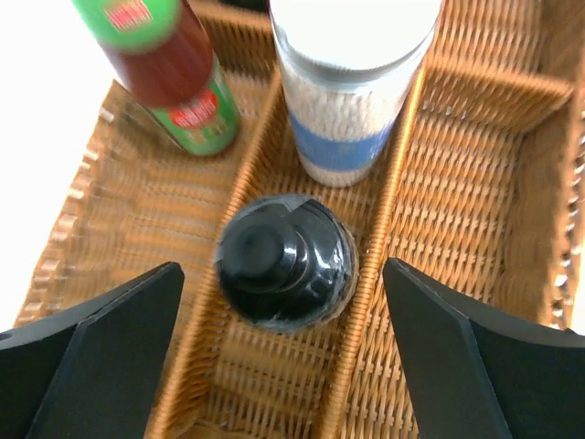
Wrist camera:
> I need to line up with the brown wicker divided tray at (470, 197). How far sideways, in millimeters?
right 128 mm
> Give the horizontal offset in the image from the fingertips to the dark stubby bottle at (287, 260). Report lengths in millimeters.
right 3 mm
> How far to go forward till I'm level with the brown wicker divided tray, in millimeters?
approximately 91 mm
